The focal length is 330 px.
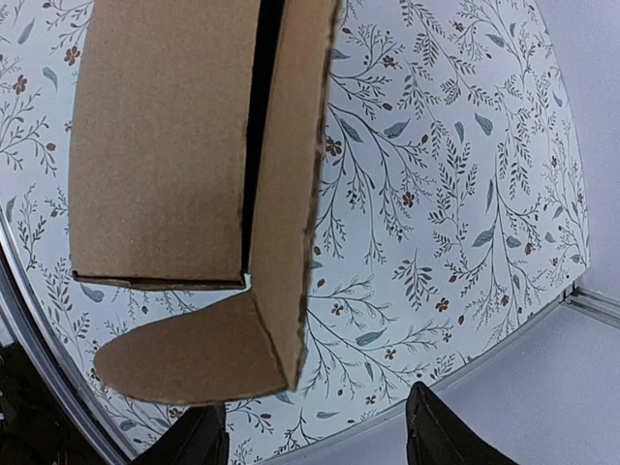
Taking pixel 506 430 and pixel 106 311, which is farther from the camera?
pixel 506 430

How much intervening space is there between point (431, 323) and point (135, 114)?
34.6cm

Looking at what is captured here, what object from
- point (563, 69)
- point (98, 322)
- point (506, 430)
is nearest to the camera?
point (98, 322)

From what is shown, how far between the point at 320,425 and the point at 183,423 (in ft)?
1.045

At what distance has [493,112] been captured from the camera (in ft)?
1.067

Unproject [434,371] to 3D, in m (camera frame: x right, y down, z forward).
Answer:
(0.148, 0.170, 0.356)

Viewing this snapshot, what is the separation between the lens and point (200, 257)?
103 mm

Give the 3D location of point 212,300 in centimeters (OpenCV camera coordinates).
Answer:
(-9.0, 6.3, 28.6)

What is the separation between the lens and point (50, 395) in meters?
0.255

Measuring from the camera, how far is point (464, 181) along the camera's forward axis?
1.073 ft

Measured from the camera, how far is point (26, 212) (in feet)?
0.755

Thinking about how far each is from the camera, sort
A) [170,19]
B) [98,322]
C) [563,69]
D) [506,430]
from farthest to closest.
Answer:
[563,69]
[506,430]
[98,322]
[170,19]

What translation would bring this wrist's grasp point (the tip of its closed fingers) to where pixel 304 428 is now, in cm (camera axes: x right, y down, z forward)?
(-0.9, 17.1, 23.5)

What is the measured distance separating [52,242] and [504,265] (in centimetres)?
49.2

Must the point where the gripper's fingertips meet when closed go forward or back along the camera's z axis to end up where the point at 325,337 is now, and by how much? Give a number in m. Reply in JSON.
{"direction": "forward", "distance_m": 0.223}

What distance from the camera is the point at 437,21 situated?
0.294 metres

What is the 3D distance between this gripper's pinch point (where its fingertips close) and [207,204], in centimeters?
7.0

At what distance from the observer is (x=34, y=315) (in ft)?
0.840

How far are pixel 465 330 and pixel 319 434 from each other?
0.213m

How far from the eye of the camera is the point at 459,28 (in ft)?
0.989

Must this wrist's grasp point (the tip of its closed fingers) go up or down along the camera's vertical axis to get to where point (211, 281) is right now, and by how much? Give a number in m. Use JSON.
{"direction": "up", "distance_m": 0.036}

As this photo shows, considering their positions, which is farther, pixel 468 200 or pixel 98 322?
pixel 468 200

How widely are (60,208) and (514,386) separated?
0.573 metres

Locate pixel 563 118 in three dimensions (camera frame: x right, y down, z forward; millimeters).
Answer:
(358, -159, 357)

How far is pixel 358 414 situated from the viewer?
0.342 meters

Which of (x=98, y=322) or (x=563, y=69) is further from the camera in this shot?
(x=563, y=69)

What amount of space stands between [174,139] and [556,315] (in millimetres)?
593
